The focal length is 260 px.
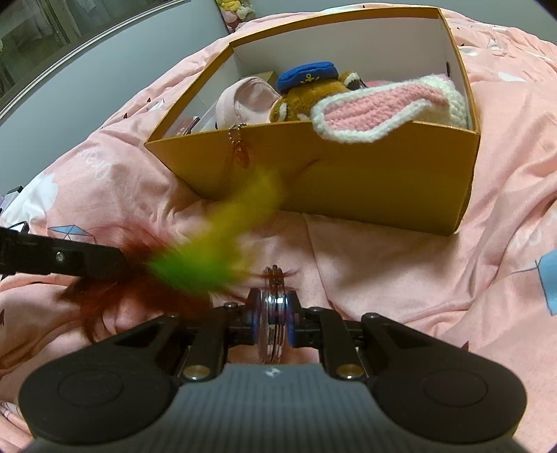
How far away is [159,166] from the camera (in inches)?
11.66

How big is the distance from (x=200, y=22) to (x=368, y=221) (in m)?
2.149

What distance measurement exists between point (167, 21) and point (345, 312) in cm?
200.8

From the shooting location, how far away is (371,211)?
195 mm

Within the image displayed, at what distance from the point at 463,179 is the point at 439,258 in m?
0.066

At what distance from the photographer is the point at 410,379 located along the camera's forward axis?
0.048 m

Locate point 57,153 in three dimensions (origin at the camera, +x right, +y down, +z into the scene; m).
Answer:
(-1.105, -0.414, 0.946)

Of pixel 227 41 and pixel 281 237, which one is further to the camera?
pixel 227 41

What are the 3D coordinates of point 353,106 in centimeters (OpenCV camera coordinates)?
(4.1, -6.5, 11.9)

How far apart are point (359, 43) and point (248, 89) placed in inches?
6.87

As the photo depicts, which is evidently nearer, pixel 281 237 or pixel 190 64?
pixel 281 237

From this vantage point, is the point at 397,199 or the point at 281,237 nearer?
the point at 397,199

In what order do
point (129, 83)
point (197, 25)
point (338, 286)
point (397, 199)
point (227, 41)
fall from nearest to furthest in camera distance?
point (397, 199) < point (338, 286) < point (227, 41) < point (129, 83) < point (197, 25)

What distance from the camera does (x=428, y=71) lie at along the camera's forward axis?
9.22 inches

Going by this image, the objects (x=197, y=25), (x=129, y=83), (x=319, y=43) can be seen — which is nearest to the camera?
(x=319, y=43)

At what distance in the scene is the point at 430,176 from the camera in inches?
5.24

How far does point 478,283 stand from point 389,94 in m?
0.124

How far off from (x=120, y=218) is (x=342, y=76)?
0.264 m

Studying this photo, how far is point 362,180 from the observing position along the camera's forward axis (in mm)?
165

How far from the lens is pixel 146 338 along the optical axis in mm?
74

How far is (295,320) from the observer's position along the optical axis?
96 millimetres

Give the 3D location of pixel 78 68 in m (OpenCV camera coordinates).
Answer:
(-1.040, -0.879, 0.873)

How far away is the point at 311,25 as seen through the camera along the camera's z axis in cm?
24.4
